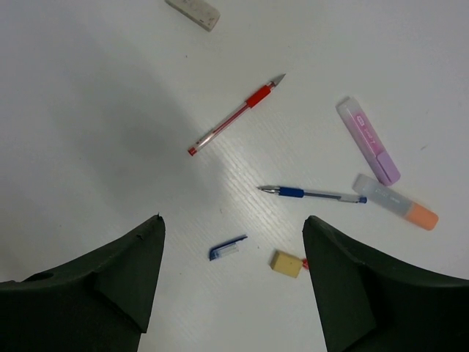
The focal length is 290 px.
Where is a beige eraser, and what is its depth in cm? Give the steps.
Pixel: (287, 264)
Opposite edges: (272, 259), (300, 269)
Size in pixels = sqrt((300 - 272)^2 + (269 - 259)^2) = 30 px
True size: about 3.6 cm
Distance from the camera = focal length * true size / size in pixels = 290 * 3.6 / 30 = 34.8 cm
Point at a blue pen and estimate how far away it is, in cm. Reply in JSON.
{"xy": [274, 190], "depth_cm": 33.6}
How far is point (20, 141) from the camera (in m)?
0.290
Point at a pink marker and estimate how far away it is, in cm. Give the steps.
Pixel: (355, 120)
Opposite edges: (343, 100), (393, 183)
Size in pixels = sqrt((393 - 343)^2 + (183 - 100)^2) = 97 px
True size: about 11.8 cm
Distance from the camera = focal length * true size / size in pixels = 290 * 11.8 / 97 = 35.3 cm
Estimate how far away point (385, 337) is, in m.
0.069
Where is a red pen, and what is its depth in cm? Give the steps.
Pixel: (264, 91)
Opposite edges: (189, 152), (284, 75)
Size in pixels = sqrt((284 - 189)^2 + (152 - 75)^2) = 122 px
True size: about 13.7 cm
Distance from the camera = focal length * true size / size in pixels = 290 * 13.7 / 122 = 32.6 cm
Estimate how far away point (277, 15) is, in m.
0.318
